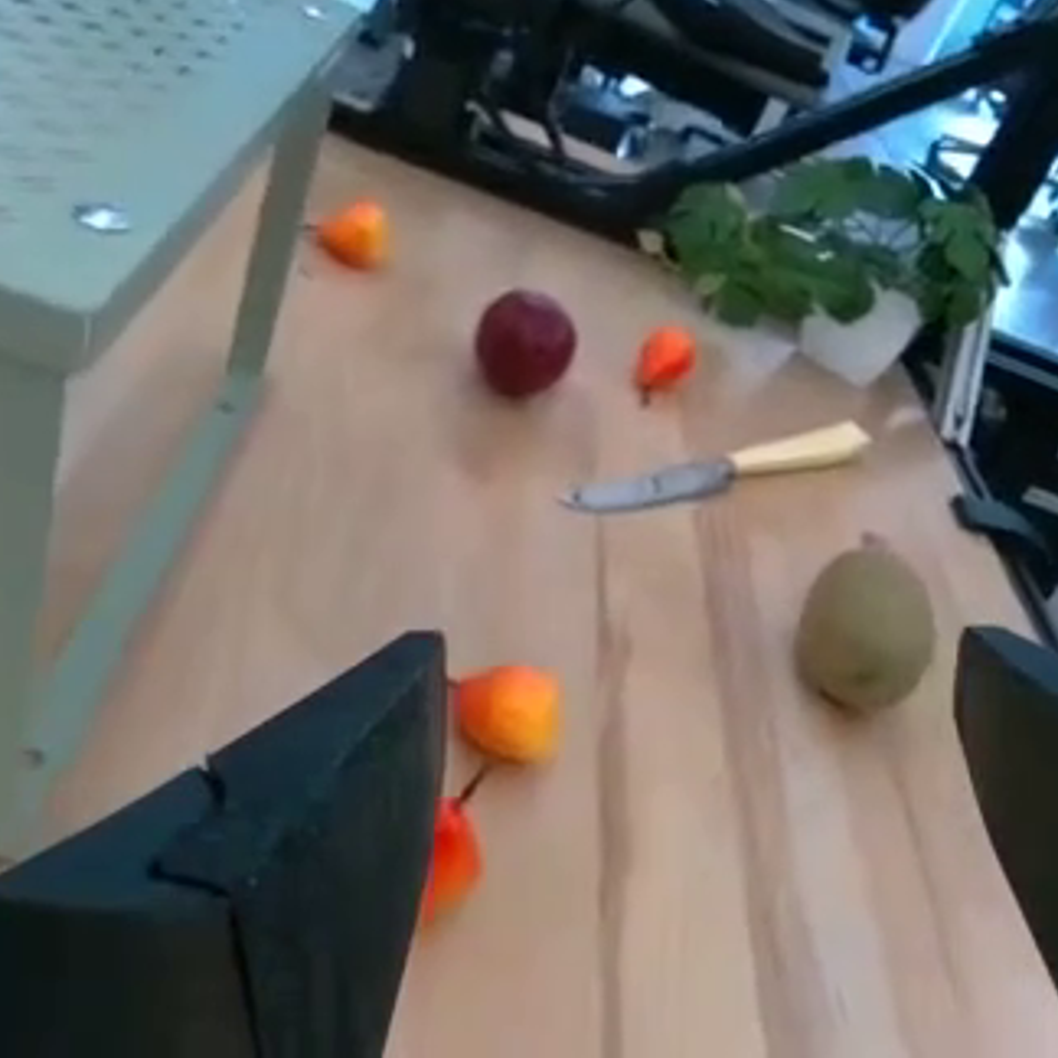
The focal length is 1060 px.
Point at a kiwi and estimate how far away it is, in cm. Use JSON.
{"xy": [863, 638], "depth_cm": 38.8}
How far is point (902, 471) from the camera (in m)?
0.600
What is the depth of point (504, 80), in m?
0.680
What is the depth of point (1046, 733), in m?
0.088
